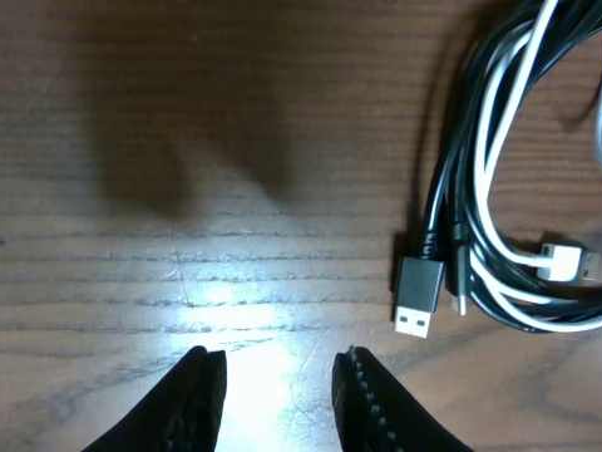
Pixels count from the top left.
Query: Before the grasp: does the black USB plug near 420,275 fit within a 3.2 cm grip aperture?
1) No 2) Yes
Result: 2
